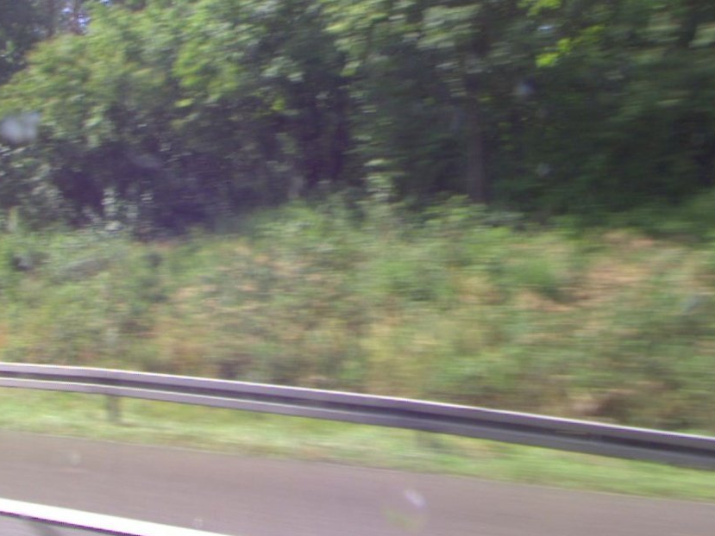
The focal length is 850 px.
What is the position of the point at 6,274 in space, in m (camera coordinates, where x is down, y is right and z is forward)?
(0.12, -7.52, 17.30)

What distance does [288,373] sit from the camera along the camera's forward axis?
39.9 feet

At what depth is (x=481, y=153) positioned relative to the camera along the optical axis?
16255 millimetres

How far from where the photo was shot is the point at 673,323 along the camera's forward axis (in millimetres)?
10916

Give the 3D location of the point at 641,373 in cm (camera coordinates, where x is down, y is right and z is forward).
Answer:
(120, 327, 1057)

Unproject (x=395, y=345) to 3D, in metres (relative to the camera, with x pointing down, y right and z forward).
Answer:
(1.04, 0.49, 11.89)

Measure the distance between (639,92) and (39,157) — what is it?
15.4 metres

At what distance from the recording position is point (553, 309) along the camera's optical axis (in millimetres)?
11278

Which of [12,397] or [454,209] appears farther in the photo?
[454,209]

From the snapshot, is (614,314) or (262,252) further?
(262,252)

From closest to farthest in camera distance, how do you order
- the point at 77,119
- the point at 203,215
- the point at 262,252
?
the point at 262,252 → the point at 77,119 → the point at 203,215

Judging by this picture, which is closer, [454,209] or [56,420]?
[56,420]

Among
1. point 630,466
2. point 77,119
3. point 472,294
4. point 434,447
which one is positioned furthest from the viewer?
point 77,119

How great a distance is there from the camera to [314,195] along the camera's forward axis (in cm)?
1796

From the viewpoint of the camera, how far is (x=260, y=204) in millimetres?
18808

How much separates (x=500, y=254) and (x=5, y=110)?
406 inches

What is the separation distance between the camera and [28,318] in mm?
15319

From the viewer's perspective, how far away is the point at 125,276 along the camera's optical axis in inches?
623

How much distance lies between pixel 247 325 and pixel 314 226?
274cm

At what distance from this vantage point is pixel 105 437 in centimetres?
939

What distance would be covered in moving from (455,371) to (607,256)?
3460 mm

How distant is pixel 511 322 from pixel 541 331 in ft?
1.31

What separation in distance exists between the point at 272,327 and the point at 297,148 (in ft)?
27.8
